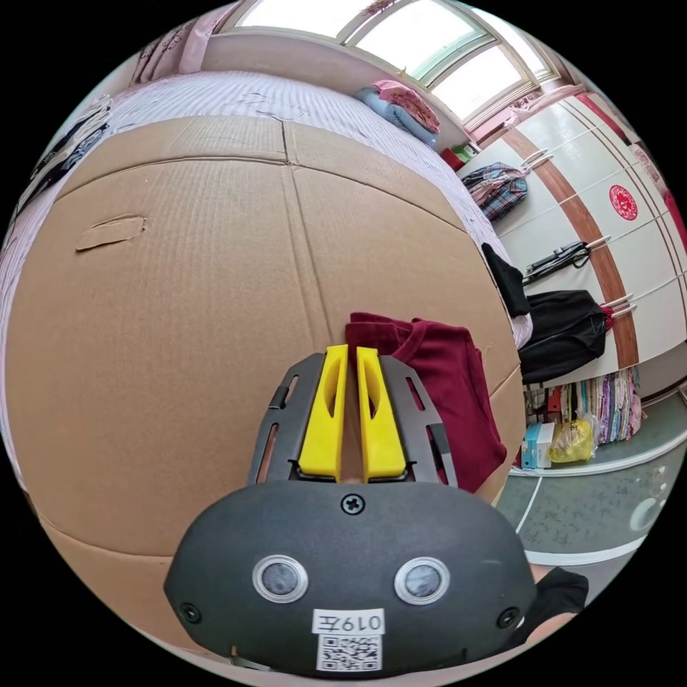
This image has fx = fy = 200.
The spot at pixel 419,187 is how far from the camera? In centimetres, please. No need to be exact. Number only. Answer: 66
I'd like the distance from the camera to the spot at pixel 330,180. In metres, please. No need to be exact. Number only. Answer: 0.38
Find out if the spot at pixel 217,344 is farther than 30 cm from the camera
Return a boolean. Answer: false
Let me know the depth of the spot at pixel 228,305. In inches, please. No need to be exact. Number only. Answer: 8
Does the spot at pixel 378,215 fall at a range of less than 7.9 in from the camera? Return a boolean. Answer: false
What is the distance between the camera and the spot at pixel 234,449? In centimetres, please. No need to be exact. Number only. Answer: 18
